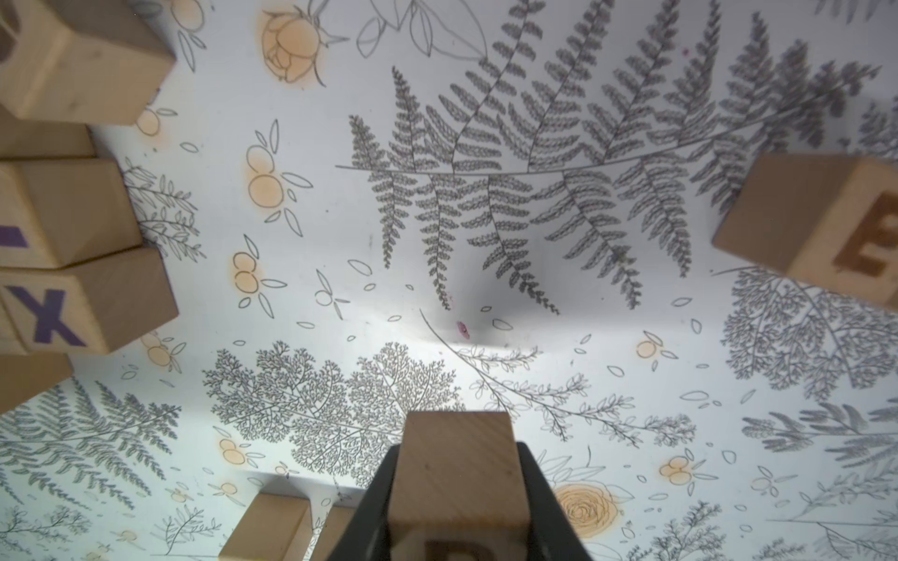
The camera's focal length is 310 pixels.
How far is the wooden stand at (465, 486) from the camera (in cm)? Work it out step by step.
Actual size ≈ 3.2 cm
Edges: (392, 486), (524, 486)
Size in the image = 524 - 392 = 132 px
Depth = focal length · actual size / size in the image = 310 · 3.2 / 132 = 7.5 cm
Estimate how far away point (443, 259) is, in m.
0.119
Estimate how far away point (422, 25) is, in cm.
9.4
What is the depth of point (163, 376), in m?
0.147
